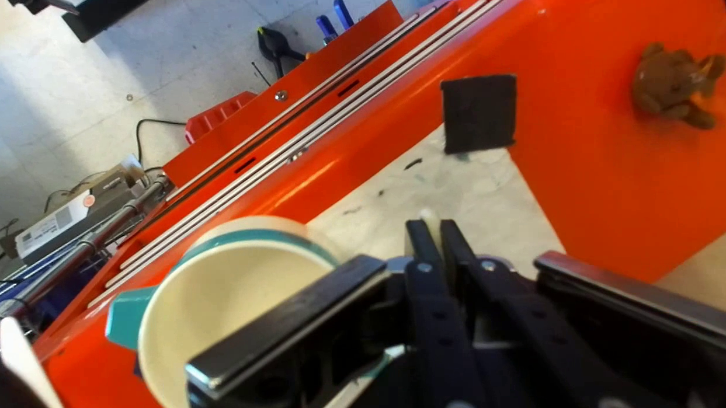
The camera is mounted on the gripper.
Judging from the image, how far is the brown plush toy seen at (675, 84) from the whitish paper seen at (478, 192), in inches? Roughly is fine. Format: JSON
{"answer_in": 5}
What distance is there between point (19, 73) and point (487, 260), in inches? Roughly is fine. Format: JSON
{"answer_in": 57}
What's the distance from my viewpoint to the brown plush toy seen at (675, 84), in inches? Roughly is fine. Format: JSON
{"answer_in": 11}
What distance separates the whitish paper seen at (478, 192) from the camera, in inches? Roughly is fine. Format: JSON
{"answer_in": 12}
